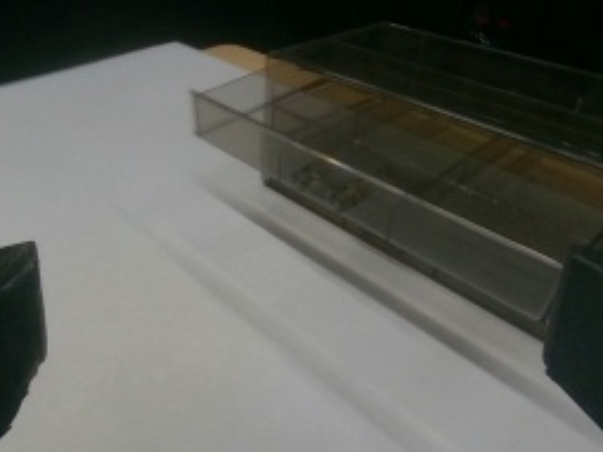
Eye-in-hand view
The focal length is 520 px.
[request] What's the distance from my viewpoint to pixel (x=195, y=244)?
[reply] 13.6 inches
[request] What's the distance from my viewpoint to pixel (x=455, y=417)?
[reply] 10.0 inches
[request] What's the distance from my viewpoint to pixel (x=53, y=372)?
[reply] 9.9 inches
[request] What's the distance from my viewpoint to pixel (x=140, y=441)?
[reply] 8.9 inches
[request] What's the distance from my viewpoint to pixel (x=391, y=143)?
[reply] 12.3 inches
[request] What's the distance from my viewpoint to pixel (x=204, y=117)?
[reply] 12.2 inches
